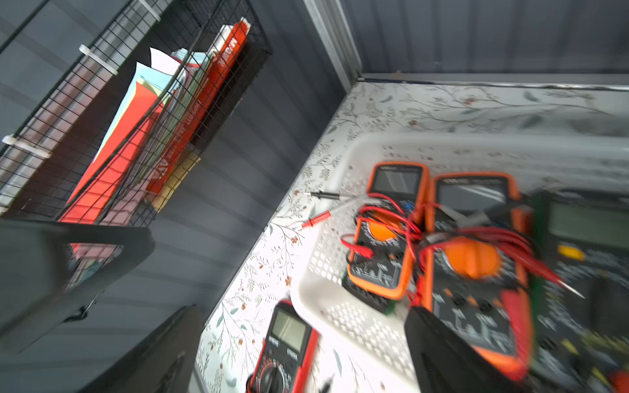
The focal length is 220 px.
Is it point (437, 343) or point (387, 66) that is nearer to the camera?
point (437, 343)

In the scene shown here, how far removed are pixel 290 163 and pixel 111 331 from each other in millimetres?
465

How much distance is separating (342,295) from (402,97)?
0.407 meters

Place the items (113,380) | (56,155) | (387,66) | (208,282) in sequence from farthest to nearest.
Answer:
(387,66) > (208,282) > (56,155) > (113,380)

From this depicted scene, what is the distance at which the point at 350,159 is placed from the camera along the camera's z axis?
36.7cm

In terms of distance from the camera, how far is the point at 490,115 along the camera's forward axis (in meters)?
0.385

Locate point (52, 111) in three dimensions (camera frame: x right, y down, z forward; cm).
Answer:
(-32.8, -9.9, 26.0)

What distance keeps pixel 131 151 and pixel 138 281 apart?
0.977ft

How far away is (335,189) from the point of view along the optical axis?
1.170 feet

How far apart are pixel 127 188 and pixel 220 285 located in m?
0.352

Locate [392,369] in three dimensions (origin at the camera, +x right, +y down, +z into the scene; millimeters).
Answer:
(75, 156, 220)

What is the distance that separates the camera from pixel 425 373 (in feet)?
0.283

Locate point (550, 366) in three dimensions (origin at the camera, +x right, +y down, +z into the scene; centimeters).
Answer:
(19.3, 13.0, 19.2)

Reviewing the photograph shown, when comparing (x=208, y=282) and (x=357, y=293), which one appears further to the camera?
(x=208, y=282)

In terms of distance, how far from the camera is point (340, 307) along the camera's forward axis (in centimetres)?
33.3

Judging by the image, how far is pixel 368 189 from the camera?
0.351m

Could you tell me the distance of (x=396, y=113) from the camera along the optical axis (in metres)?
0.485

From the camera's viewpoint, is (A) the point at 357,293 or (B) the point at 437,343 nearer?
(B) the point at 437,343

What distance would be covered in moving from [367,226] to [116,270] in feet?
0.909

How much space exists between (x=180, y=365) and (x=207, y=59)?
0.249m

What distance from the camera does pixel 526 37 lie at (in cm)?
35.0

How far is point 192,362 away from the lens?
0.287ft

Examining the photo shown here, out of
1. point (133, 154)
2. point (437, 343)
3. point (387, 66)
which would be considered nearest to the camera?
point (437, 343)
